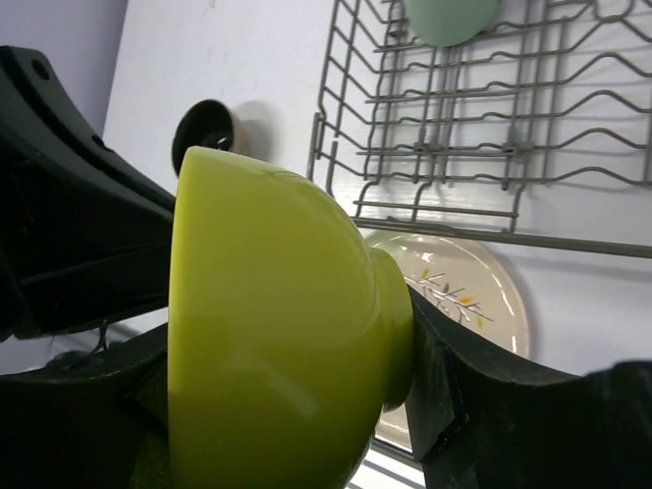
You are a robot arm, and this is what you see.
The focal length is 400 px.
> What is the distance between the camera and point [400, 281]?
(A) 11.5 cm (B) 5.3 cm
(A) 11.5 cm
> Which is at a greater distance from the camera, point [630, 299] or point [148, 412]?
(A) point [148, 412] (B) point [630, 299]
(B) point [630, 299]
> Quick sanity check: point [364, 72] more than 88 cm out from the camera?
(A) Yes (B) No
(B) No
